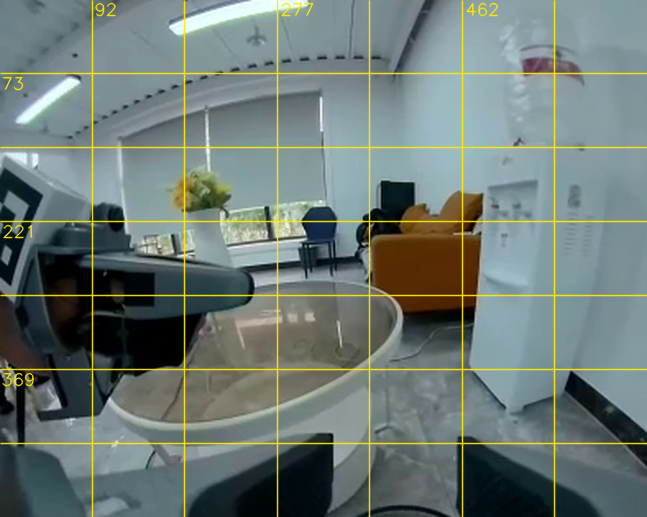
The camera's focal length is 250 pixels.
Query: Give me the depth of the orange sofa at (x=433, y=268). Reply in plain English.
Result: The depth of the orange sofa at (x=433, y=268) is 3.8 ft.
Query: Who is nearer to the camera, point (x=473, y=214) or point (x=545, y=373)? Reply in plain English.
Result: Comparing point (x=473, y=214) and point (x=545, y=373), the smaller distance from the camera belongs to point (x=545, y=373).
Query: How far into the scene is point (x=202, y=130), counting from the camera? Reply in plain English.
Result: The distance between the lens and point (x=202, y=130) is 12.1 ft.
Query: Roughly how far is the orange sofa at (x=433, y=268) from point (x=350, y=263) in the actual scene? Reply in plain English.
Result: The segment joining the orange sofa at (x=433, y=268) and point (x=350, y=263) has a length of 8.4 ft.
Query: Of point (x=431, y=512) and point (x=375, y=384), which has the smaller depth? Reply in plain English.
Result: Of point (x=375, y=384) and point (x=431, y=512), the one nearer the lens is point (x=431, y=512).
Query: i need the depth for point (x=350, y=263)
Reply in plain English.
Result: The picture puts point (x=350, y=263) at a depth of 12.2 ft.
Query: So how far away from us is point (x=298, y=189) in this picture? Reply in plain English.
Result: The camera is separated from point (x=298, y=189) by 12.5 ft.
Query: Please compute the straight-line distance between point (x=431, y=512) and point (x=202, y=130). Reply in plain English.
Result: The 3D distance between point (x=431, y=512) and point (x=202, y=130) comes to 15.3 ft.
